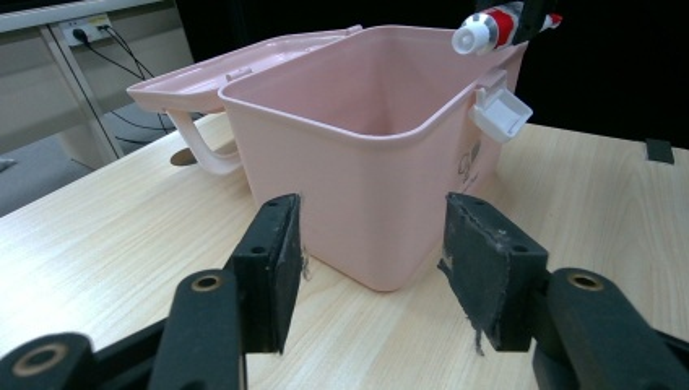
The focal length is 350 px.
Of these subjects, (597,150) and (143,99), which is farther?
(597,150)

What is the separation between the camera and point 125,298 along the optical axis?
26.3cm

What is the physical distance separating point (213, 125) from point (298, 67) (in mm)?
253

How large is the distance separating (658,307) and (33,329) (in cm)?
42.5

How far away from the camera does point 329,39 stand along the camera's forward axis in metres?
0.41

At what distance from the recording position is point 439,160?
0.701ft

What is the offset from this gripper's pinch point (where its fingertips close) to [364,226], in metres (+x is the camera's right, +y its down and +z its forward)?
(0.003, 0.012, 0.101)

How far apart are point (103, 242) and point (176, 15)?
1.47 meters

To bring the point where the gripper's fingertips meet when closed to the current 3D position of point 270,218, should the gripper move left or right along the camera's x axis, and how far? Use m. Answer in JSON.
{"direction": "left", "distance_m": 0.028}

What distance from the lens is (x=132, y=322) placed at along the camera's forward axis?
9.66 inches

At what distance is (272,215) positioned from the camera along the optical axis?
9.0cm

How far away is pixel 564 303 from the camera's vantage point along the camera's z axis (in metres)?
0.06

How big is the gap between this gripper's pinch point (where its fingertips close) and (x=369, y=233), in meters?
0.10

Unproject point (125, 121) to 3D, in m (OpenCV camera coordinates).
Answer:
(-1.146, -0.390, 1.839)

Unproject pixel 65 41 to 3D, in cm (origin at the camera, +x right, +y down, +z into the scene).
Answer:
(-97.9, -54.1, 123.1)

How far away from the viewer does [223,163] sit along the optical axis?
33.6cm

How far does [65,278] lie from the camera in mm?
282

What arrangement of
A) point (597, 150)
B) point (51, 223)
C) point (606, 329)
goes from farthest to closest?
point (597, 150) > point (51, 223) > point (606, 329)

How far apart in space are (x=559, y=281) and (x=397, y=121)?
0.37 meters

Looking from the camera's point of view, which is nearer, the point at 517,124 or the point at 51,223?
the point at 517,124

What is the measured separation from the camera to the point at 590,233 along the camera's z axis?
286 mm

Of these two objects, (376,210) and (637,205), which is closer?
(376,210)

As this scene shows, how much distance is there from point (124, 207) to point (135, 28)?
4.401ft

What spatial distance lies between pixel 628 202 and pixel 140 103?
0.46 meters

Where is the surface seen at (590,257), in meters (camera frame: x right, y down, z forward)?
(0.187, 0.047, 0.266)

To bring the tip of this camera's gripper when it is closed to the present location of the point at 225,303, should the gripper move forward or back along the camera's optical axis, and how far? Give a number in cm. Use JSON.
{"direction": "back", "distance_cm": 5.1}

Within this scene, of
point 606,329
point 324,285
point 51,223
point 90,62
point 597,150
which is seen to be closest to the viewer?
point 606,329
